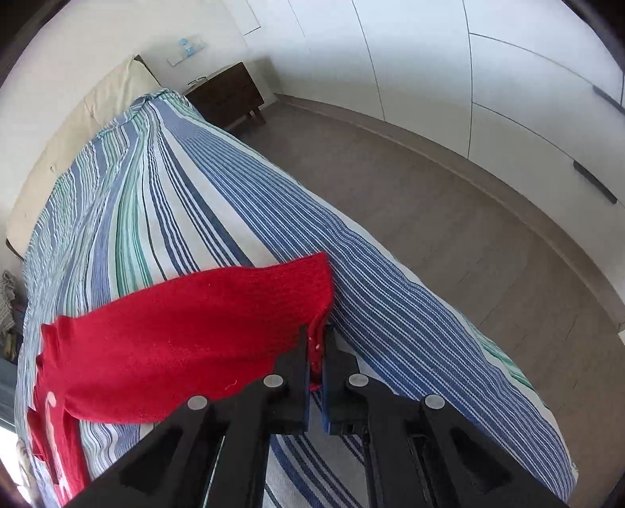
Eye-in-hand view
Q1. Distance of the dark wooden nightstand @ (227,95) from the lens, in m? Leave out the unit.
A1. 1.139

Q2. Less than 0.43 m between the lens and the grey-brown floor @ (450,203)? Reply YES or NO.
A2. NO

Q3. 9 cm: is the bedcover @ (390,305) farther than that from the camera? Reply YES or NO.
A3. YES

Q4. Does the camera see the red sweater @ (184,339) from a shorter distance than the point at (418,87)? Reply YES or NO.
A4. YES

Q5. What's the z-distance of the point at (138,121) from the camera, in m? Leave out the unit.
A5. 0.884

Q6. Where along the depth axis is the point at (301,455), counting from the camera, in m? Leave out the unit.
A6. 0.084

